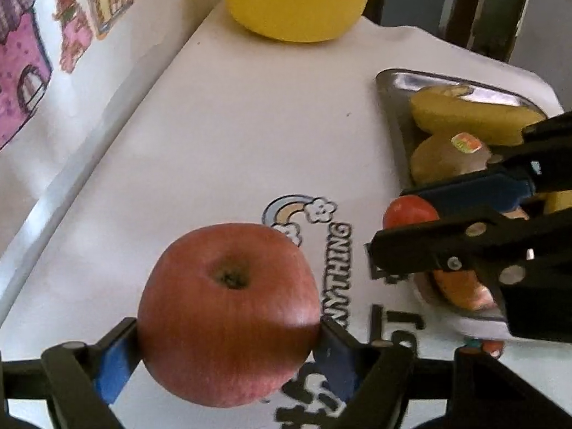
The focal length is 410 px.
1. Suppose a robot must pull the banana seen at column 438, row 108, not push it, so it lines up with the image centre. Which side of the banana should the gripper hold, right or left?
left
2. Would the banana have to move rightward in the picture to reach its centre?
no
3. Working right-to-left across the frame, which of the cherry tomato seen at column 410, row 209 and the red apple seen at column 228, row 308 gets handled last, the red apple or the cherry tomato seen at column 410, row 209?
the red apple
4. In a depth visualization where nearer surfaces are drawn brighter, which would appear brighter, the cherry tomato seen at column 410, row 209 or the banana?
the cherry tomato
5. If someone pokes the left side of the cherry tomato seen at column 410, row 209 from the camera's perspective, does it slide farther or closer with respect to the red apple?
farther
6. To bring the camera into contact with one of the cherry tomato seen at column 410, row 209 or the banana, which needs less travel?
the cherry tomato
